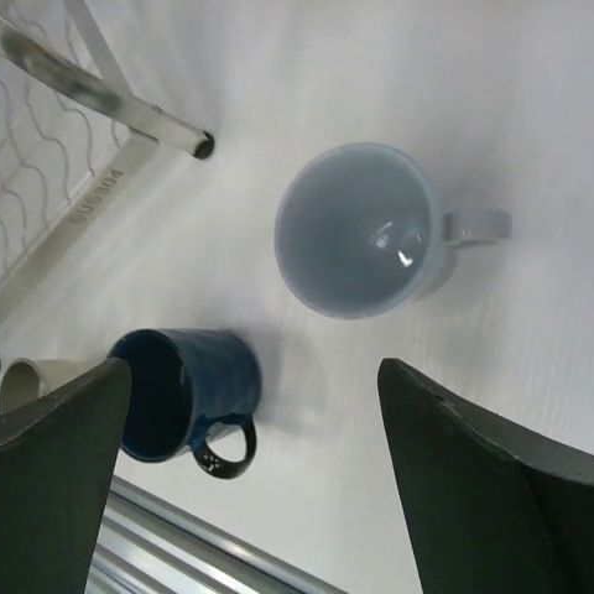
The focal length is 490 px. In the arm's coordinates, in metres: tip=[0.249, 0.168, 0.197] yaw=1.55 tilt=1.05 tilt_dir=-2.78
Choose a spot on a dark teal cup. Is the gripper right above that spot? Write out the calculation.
Dark teal cup: pixel (197, 378)
Where the gripper would land: (417, 351)
Offset right in the image: about -0.116 m
Offset up in the image: about -0.017 m
Image right, in the arm's axes = (cos(yaw), sin(yaw)) = (cos(1.55), sin(1.55)) = (0.021, 1.000)
Image up, in the arm's axes = (-sin(yaw), cos(yaw)) = (-1.000, 0.021)
Move = offset right * image right + offset up * image up = -0.116 * (0.021, 1.000) + (-0.017) * (-1.000, 0.021) = (0.015, -0.116) m
New position = tip + move = (0.249, 0.168) + (0.015, -0.116) = (0.264, 0.052) m
Length of the move = sqrt(0.015^2 + (-0.116)^2) = 0.117 m
Lined up (within 0.02 m)? 0.117 >= 0.02, so no
